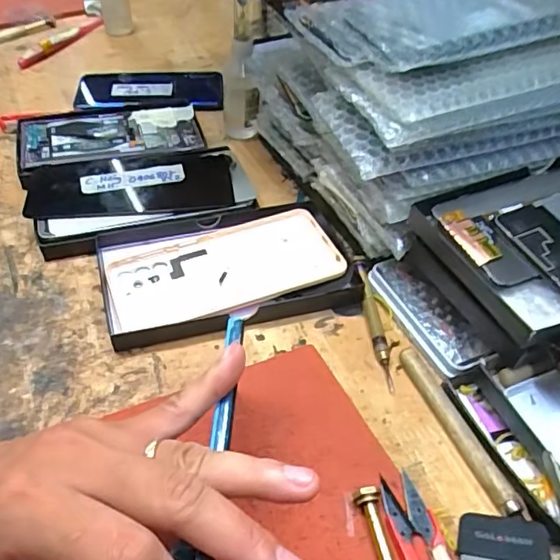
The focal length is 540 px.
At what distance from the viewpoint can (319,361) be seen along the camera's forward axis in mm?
346

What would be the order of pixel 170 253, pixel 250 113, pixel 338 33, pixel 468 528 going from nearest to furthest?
pixel 468 528
pixel 338 33
pixel 170 253
pixel 250 113

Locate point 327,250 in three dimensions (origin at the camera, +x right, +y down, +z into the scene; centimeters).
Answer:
(3.3, -2.1, 40.6)

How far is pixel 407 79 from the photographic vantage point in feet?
1.034

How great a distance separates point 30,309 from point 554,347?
12.75 inches

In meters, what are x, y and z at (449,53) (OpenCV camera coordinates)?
(0.093, -0.126, 0.317)

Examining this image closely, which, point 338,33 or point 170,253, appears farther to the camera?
point 170,253

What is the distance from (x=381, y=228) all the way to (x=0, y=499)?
10.99 inches

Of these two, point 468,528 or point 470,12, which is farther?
point 470,12

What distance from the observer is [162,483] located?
0.600 feet

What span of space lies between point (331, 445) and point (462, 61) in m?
0.230

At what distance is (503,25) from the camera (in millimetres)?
334

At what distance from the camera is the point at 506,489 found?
11.48 inches

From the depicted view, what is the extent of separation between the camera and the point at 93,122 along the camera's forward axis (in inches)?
19.19

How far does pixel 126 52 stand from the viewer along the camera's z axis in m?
0.639

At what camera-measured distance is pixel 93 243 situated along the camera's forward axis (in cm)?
39.6

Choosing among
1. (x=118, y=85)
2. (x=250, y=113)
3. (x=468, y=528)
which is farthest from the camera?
(x=118, y=85)

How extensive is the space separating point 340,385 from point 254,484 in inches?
5.75

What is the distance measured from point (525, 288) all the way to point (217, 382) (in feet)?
0.592

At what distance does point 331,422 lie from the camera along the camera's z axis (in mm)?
316

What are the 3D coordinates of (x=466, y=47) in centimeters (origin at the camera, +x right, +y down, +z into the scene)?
(10.3, -13.0, 32.0)

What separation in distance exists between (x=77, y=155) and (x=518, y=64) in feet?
1.102
